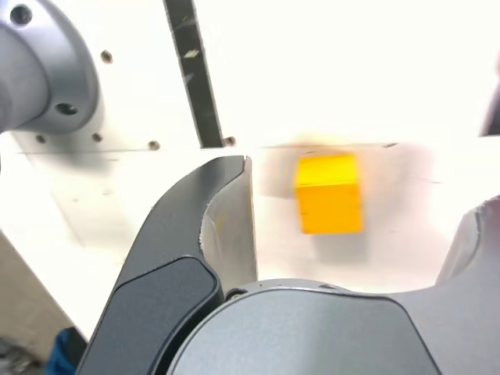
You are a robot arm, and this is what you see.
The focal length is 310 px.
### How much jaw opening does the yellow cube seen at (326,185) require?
39 millimetres.

